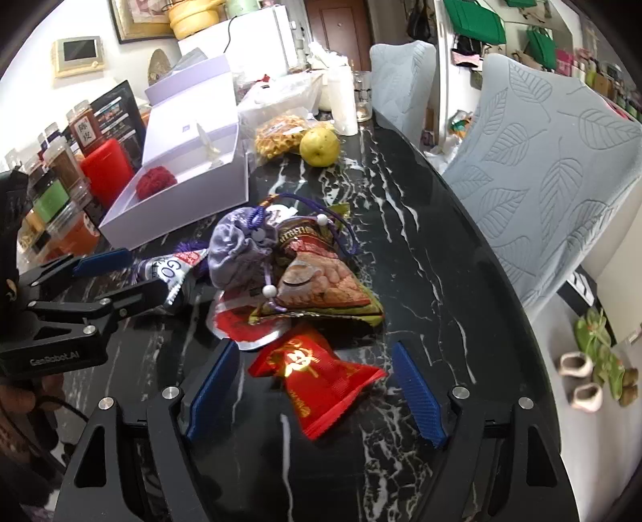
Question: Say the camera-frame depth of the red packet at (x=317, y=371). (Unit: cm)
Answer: The red packet at (x=317, y=371) sits about 11.8 cm away.

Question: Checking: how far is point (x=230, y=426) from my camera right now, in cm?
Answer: It's about 13.1 cm away.

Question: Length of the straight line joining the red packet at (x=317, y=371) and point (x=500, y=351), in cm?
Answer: roughly 12.7 cm

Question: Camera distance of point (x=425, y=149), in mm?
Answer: Depth: 1784 mm.

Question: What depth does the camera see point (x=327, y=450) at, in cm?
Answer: 11.5 cm from the camera.

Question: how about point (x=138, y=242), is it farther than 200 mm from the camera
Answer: Yes

